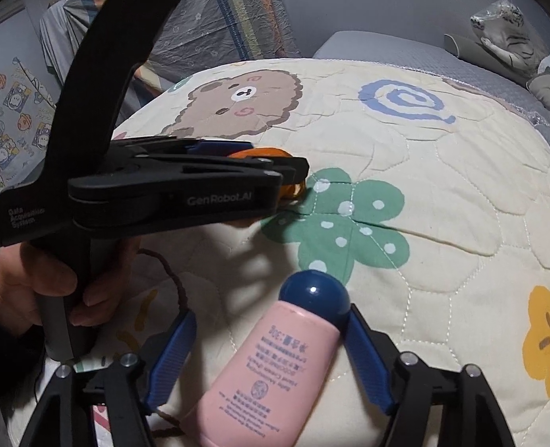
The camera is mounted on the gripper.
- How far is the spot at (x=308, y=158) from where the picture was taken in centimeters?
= 20.7
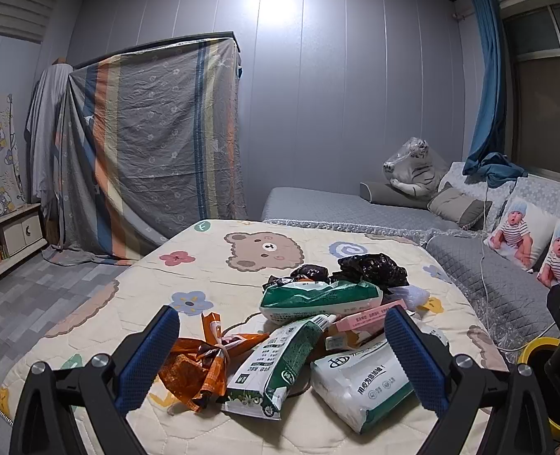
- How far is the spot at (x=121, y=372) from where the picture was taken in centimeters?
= 6.1
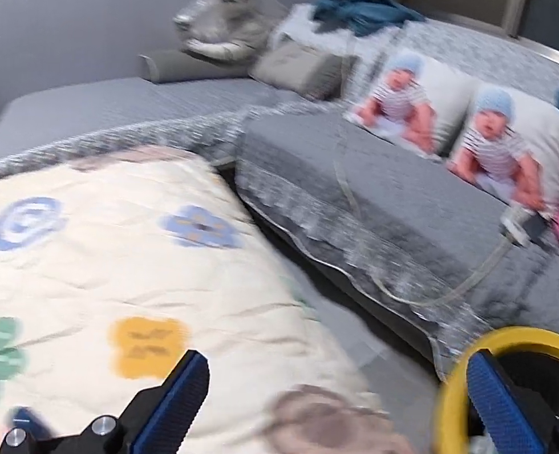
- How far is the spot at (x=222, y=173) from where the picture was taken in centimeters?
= 126.2
